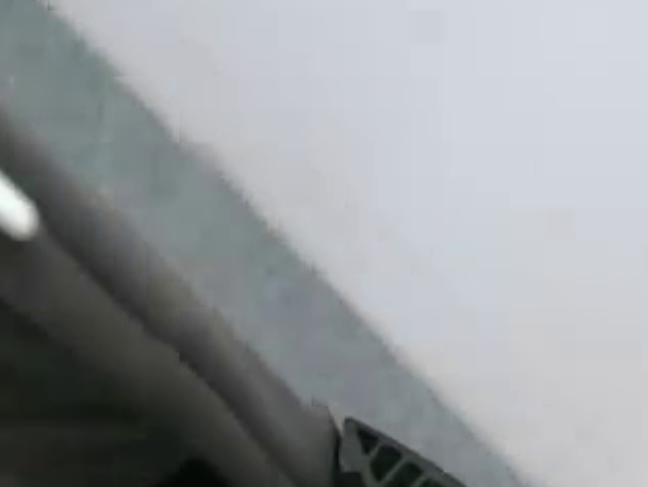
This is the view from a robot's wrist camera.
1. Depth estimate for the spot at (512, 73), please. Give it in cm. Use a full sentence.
The distance between the lens and the spot at (512, 73) is 50.9 cm.
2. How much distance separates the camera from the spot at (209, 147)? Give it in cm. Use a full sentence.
The spot at (209, 147) sits 57.3 cm from the camera.
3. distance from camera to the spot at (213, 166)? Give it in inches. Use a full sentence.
Along the camera's viewing axis, the spot at (213, 166) is 22.6 in out.
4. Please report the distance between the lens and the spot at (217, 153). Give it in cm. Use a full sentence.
Seen from the camera, the spot at (217, 153) lies at a depth of 57.5 cm.
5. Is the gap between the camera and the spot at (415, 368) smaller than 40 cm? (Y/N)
N
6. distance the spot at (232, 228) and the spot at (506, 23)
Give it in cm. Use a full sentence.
distance from the spot at (232, 228) to the spot at (506, 23) is roughly 20.1 cm
